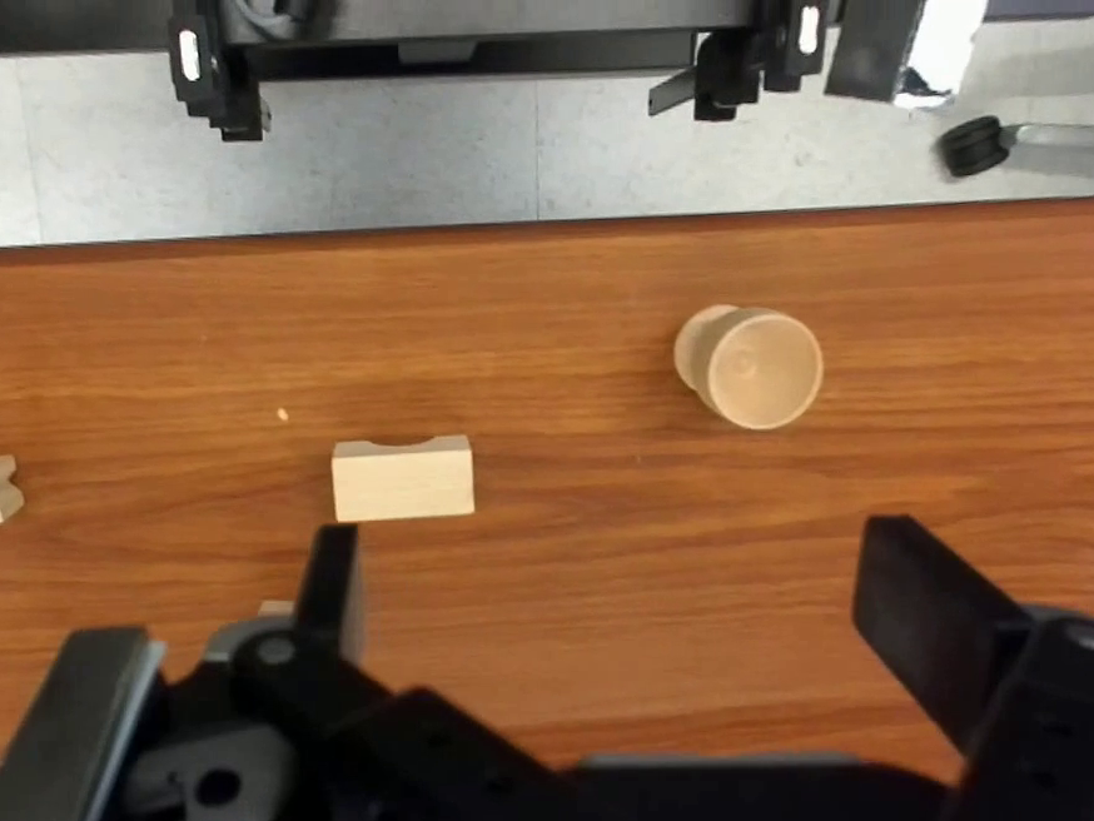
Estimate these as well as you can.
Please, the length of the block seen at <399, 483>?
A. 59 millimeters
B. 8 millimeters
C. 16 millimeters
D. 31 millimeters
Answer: A.
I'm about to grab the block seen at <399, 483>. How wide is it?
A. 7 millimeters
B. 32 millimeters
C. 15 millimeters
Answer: B.
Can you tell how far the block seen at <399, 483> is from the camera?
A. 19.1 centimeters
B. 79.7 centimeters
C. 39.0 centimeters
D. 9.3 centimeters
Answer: C.
